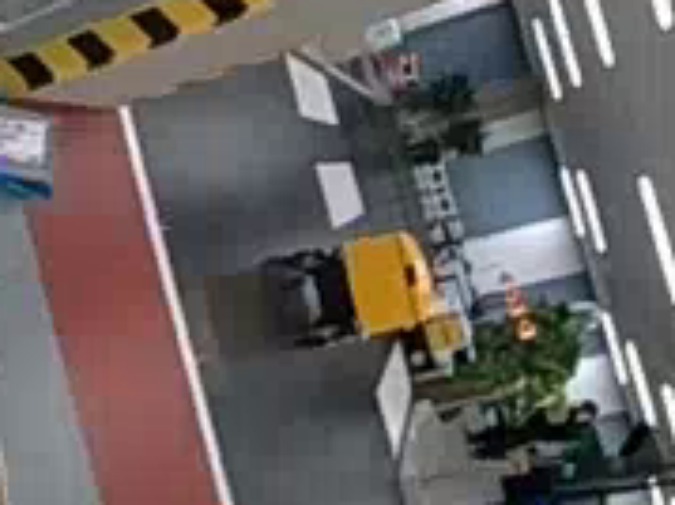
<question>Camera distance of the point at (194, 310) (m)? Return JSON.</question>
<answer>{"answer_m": 3.29}</answer>
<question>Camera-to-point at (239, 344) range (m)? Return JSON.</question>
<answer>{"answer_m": 3.77}</answer>
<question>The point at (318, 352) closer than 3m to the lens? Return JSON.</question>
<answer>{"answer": false}</answer>
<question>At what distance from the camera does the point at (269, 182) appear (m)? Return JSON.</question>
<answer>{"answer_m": 5.03}</answer>
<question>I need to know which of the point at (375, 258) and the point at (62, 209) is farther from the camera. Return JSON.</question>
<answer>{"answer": "point at (375, 258)"}</answer>
